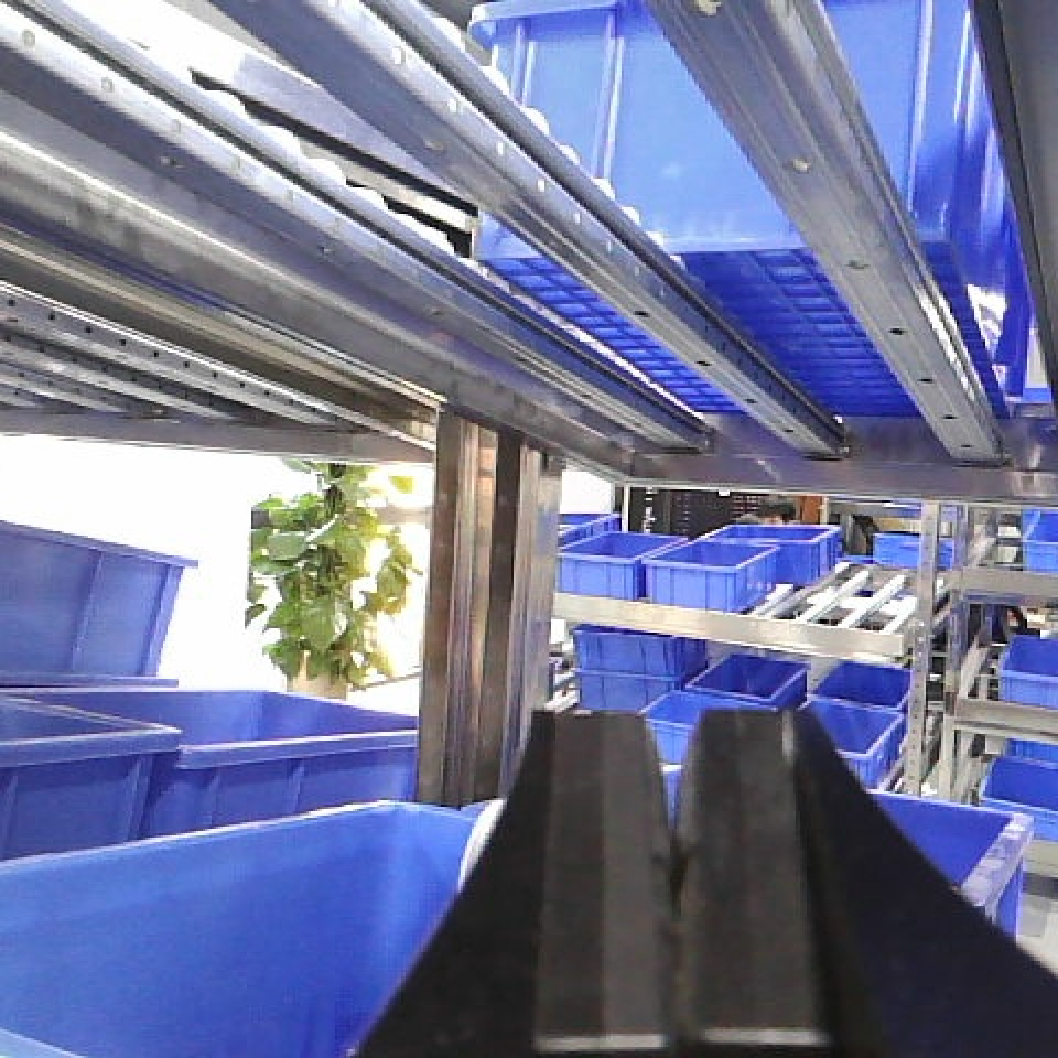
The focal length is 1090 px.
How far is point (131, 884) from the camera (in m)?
0.543
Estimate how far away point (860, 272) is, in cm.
52.9
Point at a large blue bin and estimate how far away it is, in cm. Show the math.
Position in the image: (60, 605)
Opposite edges: (52, 675), (79, 537)
Apparent size = sqrt((79 - 52)^2 + (675 - 537)^2) = 141 px
Real size: about 16.4 cm
Depth = focal length * real size / apparent size = 1090 * 16.4 / 141 = 126.8 cm
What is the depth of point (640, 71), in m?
0.659
